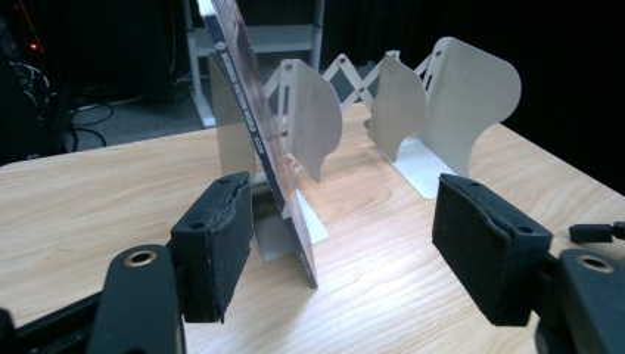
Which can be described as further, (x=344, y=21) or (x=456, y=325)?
(x=344, y=21)

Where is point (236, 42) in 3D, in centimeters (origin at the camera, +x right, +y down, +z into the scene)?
(-4.6, -8.1, 19.0)

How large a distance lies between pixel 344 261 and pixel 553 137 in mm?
1031

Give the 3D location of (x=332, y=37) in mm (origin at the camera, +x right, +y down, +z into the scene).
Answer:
(139, -995, 2269)

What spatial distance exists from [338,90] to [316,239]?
1.909 m

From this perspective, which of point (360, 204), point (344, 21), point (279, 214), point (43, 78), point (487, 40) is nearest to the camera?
point (279, 214)

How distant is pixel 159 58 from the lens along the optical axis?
150.6 cm

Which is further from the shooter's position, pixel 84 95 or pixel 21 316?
pixel 84 95

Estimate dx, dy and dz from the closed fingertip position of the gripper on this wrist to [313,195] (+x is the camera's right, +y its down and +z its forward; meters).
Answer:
(-0.009, 0.016, 0.309)

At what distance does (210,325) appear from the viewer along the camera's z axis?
0.283 meters

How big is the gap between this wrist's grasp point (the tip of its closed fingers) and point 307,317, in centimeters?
22.2

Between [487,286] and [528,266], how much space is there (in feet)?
0.035

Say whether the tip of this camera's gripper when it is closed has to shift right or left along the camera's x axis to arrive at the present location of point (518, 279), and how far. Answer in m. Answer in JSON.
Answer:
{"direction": "right", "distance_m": 0.034}

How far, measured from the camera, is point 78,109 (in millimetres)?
1653

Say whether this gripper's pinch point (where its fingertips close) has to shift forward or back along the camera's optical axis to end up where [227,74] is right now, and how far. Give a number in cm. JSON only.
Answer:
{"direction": "forward", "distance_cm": 4.7}

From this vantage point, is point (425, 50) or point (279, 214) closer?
point (279, 214)

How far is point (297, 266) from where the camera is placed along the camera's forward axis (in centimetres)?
33.9

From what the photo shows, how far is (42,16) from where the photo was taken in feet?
4.803

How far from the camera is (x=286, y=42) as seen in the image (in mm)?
1884

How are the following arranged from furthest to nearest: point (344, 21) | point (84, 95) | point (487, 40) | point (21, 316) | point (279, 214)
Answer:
point (344, 21)
point (84, 95)
point (487, 40)
point (279, 214)
point (21, 316)

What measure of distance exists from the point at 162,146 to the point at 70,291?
23.1cm

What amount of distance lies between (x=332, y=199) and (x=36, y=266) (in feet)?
1.050

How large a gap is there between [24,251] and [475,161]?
598 mm

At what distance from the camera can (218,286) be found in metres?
0.071

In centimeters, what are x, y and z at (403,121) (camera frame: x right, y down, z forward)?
(12.0, -7.4, 42.3)

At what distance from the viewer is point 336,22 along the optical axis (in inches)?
87.17

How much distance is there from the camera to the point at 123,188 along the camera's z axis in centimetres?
39.8
